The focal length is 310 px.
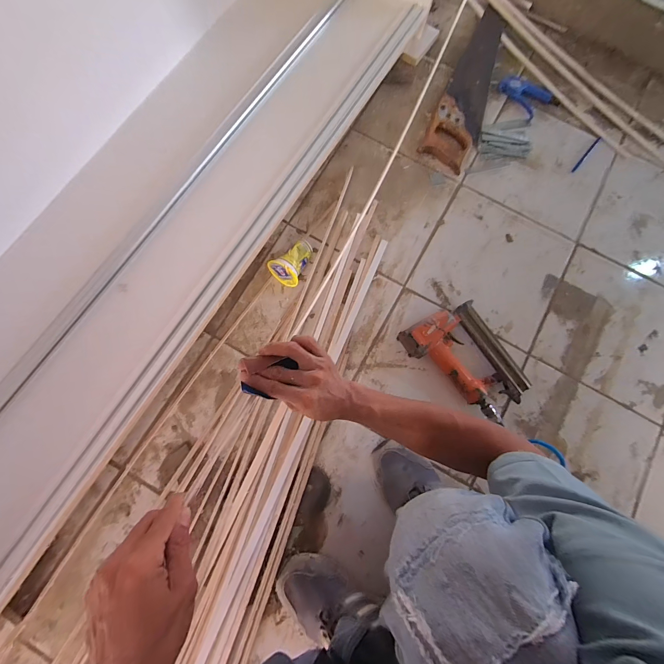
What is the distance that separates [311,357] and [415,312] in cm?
35.8

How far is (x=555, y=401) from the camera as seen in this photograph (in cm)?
64.0

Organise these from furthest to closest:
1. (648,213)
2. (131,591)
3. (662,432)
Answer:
(648,213) → (662,432) → (131,591)

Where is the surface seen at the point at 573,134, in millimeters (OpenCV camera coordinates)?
(599, -490, 763)

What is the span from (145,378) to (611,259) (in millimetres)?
1015

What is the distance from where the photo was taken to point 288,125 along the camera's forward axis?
65.2 cm

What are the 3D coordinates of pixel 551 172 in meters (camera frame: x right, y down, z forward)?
(0.529, -0.386, 0.742)

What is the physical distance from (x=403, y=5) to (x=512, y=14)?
31.5cm

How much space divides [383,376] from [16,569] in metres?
0.69

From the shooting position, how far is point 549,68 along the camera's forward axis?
32.05 inches

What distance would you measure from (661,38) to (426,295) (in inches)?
37.38

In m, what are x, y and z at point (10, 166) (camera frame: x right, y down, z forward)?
(-0.578, -0.299, 0.553)

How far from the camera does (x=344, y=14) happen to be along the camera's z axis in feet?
2.67

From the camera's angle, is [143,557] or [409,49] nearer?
[143,557]

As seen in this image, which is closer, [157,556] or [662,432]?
[157,556]

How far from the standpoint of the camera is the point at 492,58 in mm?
797

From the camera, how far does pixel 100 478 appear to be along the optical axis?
0.57 metres

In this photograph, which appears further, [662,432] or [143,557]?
[662,432]

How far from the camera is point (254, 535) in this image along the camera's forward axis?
1.826ft

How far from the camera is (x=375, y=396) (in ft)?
1.41

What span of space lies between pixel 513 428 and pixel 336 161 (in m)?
0.72

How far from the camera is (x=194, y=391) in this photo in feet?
2.04

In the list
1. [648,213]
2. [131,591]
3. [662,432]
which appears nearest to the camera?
[131,591]
